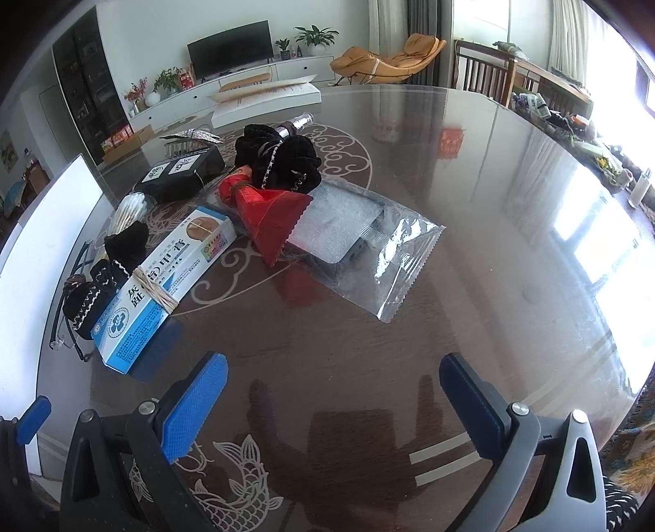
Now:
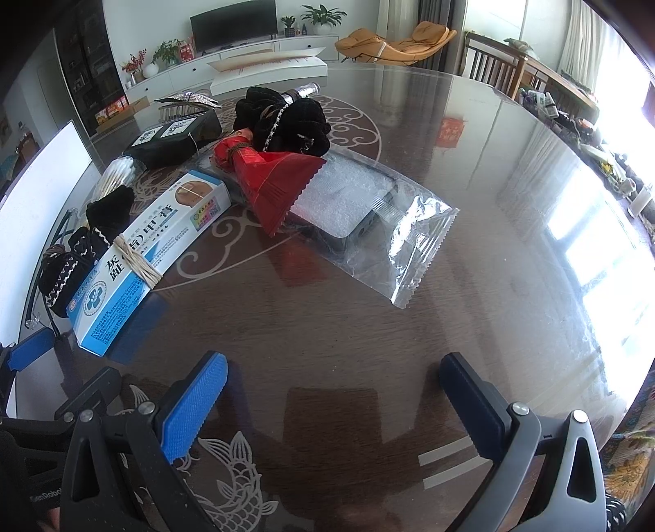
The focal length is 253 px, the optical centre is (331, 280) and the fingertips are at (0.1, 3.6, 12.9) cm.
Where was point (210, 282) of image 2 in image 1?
[221, 307]
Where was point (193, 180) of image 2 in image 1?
[201, 216]
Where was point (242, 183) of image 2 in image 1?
[244, 219]
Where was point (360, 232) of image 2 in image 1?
[350, 257]
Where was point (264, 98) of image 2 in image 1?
[260, 135]
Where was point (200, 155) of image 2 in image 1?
[207, 191]
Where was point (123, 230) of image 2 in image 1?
[141, 262]
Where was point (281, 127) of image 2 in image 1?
[276, 165]
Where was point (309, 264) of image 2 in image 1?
[307, 287]
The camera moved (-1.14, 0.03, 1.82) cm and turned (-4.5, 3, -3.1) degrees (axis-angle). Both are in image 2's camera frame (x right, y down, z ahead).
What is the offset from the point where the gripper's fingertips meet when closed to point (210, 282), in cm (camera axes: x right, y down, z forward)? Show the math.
Match in image 1: (221, 307)
Lens distortion: small
Corrected for the turn = (221, 307) rotated by (4.5, -3, 3.1) degrees = (205, 281)
Parallax in x = 205 − 210 = -5 px, too small to triangulate
Estimated depth ≈ 13.8 cm
Right of the camera ≈ -7.2 cm
Down from the camera ≈ 0.1 cm
From the fingertips = (right, down, depth) − fingertips = (-7.2, 0.1, 13.8) − (0.1, 3.6, 12.9) = (-7.3, -3.5, 0.9) cm
Is that point where the fingertips would close? no
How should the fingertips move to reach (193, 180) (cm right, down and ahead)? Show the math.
Match in image 1: (201, 216)
Lens distortion: too large to triangulate
Estimated depth ≈ 15.2 cm
Right of the camera ≈ -10.0 cm
Down from the camera ≈ -7.3 cm
From the fingertips = (right, down, depth) − fingertips = (-10.0, -7.3, 15.2) − (0.1, 3.6, 12.9) = (-10.1, -10.9, 2.3) cm
Is that point where the fingertips would close? no
